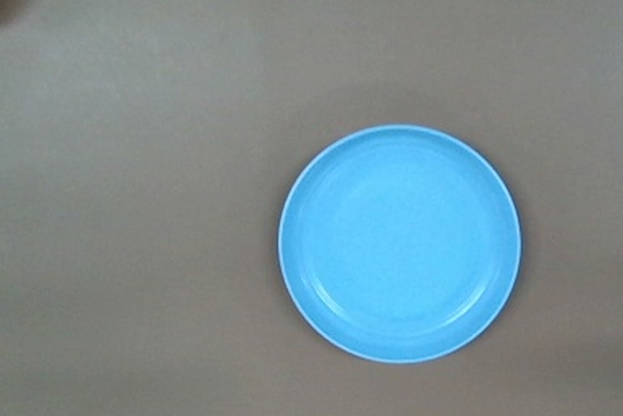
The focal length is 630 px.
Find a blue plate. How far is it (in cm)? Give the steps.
Pixel: (400, 235)
Edge pixels: (279, 243), (520, 243)
Size in pixels = 520 − 279 = 241 px
True size ≈ 19.8 cm
Depth = focal length × true size / size in pixels = 630 × 19.8 / 241 = 51.8 cm
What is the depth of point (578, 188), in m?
0.518
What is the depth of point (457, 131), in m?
0.511
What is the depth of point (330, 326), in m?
0.537
